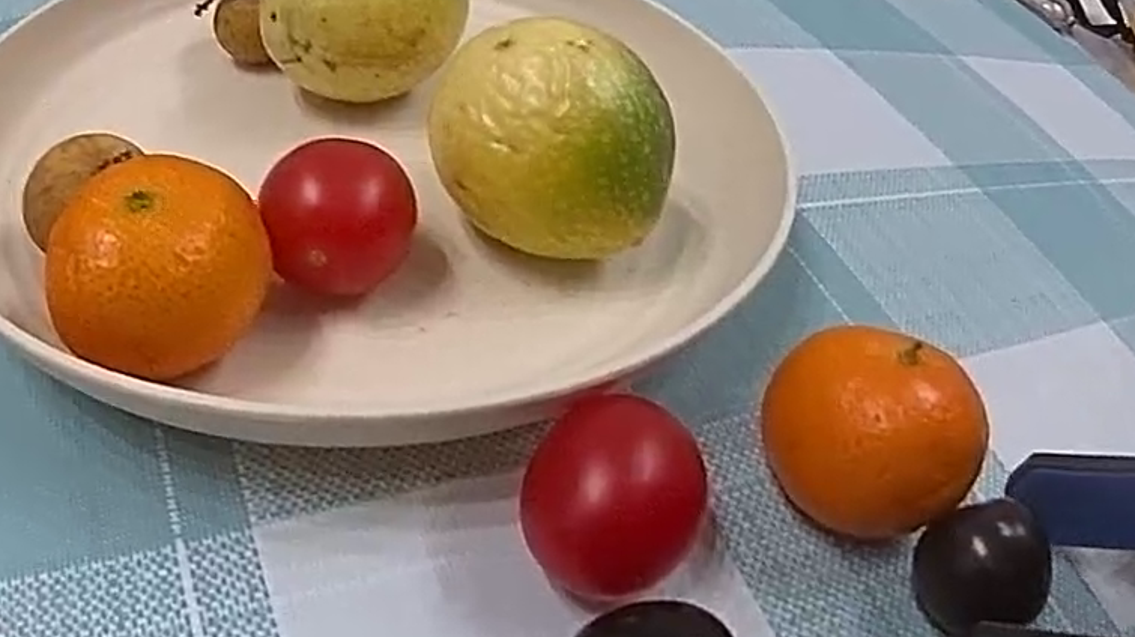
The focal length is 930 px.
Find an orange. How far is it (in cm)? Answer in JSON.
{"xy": [877, 431], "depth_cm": 14.1}
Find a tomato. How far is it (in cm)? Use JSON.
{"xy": [334, 202], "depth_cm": 16.2}
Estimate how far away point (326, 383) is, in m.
0.166
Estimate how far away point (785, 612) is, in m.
0.151
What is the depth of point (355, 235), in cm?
16.4
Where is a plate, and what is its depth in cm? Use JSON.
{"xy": [475, 337], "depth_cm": 17.9}
